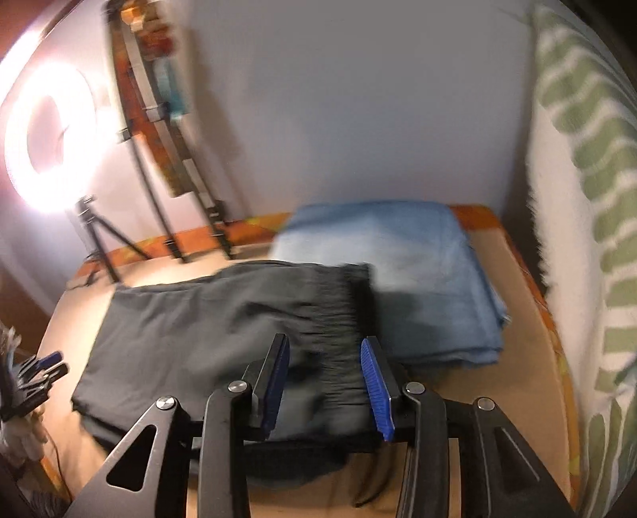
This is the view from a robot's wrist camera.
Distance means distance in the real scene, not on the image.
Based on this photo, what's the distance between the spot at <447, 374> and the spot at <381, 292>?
Somewhere around 12.0 cm.

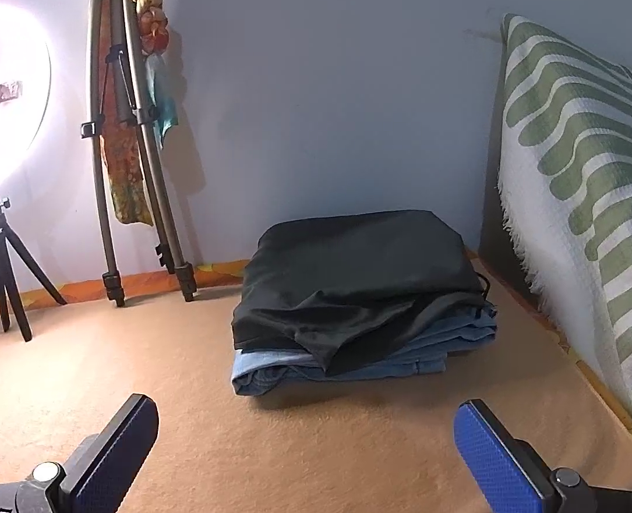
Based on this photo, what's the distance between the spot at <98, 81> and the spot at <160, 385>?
Somewhere around 36.3 cm.

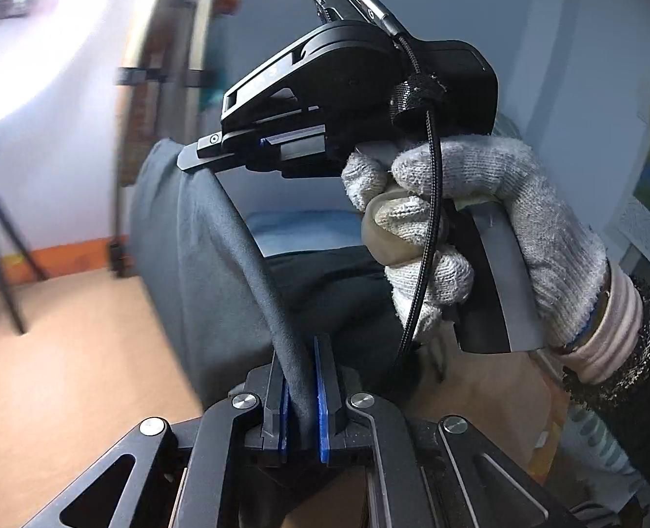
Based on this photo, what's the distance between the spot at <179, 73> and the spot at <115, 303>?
Somewhere around 27.5 cm.

